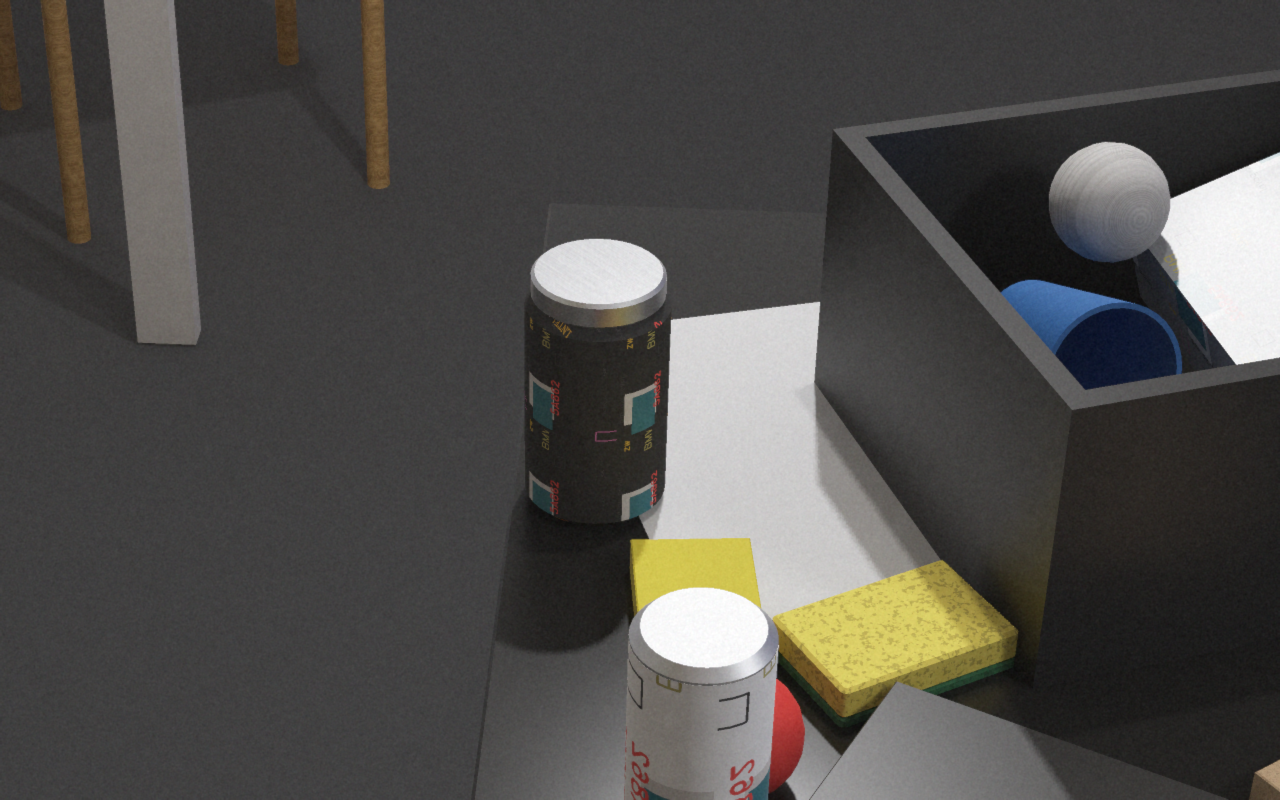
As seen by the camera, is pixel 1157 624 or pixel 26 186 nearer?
pixel 1157 624

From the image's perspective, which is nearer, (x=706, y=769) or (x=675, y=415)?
(x=706, y=769)

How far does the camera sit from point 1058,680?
4.226 feet

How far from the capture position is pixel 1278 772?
120.4cm

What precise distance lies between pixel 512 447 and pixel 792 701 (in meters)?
1.521

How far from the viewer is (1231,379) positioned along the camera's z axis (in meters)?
1.218

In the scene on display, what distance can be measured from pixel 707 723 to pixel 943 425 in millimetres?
492

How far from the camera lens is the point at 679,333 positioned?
1.565m

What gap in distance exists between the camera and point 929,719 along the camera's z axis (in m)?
1.229

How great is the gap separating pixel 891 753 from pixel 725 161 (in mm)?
2107

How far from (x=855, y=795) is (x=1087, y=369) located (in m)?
0.326

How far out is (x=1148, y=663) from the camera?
4.274 ft

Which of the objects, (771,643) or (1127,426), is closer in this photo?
(771,643)

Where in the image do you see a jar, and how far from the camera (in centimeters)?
(596, 381), 133.5 centimeters

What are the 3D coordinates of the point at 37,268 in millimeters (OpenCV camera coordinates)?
(-712, -155, 2991)

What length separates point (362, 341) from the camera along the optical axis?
9.425 feet

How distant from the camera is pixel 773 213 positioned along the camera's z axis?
169.8 cm

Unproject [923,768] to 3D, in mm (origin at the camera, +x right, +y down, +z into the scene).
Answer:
(134, 175, 1199)
